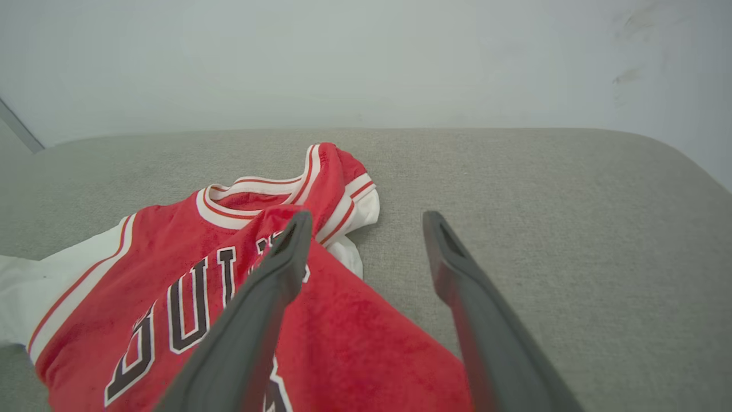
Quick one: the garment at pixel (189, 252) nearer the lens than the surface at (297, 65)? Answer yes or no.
Yes
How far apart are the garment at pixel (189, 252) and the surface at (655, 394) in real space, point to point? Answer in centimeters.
34.0 centimeters
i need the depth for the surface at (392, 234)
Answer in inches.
9.8 inches
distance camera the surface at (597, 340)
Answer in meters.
0.175 meters
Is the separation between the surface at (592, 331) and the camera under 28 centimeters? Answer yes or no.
Yes
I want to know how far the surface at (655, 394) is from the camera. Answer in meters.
0.151 meters
